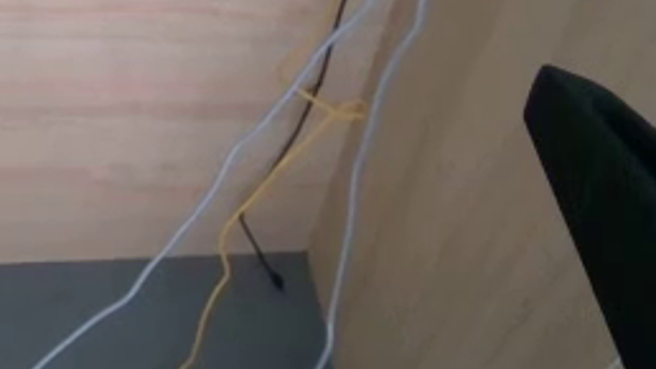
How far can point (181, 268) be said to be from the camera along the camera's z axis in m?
1.168

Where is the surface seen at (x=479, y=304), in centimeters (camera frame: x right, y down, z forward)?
(12.6, 10.5, 79.9)

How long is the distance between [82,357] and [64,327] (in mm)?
48

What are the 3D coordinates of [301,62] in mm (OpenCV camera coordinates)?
(-34, -134, 950)

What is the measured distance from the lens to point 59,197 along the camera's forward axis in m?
1.042

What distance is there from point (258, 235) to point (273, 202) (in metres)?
0.073

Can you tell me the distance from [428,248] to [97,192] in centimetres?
42.4

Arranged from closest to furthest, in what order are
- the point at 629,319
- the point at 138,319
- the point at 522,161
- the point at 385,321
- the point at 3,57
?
the point at 629,319 → the point at 522,161 → the point at 3,57 → the point at 385,321 → the point at 138,319

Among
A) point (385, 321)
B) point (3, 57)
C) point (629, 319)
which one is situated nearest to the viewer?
point (629, 319)

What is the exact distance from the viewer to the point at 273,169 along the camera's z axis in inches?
42.32

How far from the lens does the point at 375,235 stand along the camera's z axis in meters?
1.000

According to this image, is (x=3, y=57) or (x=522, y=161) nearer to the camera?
(x=522, y=161)

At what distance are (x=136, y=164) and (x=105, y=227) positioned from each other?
0.435 ft

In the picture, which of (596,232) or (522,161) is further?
(522,161)

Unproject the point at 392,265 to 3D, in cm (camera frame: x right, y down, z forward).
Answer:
(6.3, 8.9, 96.1)

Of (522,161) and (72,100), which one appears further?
(72,100)

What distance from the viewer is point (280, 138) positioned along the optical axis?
3.391 feet

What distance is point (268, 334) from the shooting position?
1152 millimetres

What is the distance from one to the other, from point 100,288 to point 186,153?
24.5 centimetres

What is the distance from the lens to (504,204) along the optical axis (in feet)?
2.455

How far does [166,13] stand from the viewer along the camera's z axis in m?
0.858

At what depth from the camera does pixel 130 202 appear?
1075 millimetres

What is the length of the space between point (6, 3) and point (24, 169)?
0.255 m
